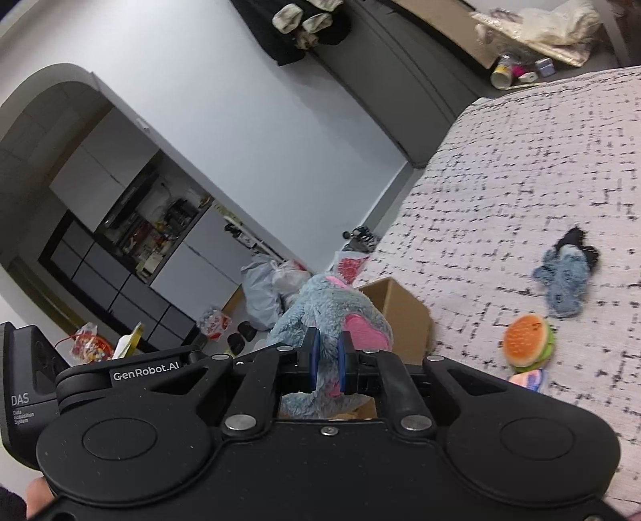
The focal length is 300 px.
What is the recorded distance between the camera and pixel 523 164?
15.26 inches

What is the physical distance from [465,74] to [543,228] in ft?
2.120

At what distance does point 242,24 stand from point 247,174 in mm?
878

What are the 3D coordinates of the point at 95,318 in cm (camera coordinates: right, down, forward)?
(-237.1, 55.0, 230.5)

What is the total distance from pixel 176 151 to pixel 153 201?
5.564 feet

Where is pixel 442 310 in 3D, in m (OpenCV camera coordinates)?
(0.146, 0.060, 0.364)

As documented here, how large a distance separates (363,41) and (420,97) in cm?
40.1

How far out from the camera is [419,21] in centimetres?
62.7

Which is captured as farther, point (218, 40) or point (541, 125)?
point (218, 40)

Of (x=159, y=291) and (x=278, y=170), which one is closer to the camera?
(x=278, y=170)

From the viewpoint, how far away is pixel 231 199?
52.37 inches

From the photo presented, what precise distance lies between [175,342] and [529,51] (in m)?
3.414

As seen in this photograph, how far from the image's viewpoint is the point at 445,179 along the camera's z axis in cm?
53.0

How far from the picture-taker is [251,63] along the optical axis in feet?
4.109

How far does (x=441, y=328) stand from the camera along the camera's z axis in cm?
34.8

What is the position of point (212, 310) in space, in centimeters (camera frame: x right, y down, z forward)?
(-97.0, 38.8, 233.3)

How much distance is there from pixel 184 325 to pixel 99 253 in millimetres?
1173

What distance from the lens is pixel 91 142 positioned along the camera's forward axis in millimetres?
1866

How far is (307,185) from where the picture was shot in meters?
1.485

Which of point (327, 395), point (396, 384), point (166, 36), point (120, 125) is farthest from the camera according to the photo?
point (120, 125)

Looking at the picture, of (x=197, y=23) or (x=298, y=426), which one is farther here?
(x=197, y=23)

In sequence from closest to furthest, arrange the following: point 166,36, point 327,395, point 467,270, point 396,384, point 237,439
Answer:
1. point 237,439
2. point 396,384
3. point 327,395
4. point 467,270
5. point 166,36

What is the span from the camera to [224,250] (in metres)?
2.479
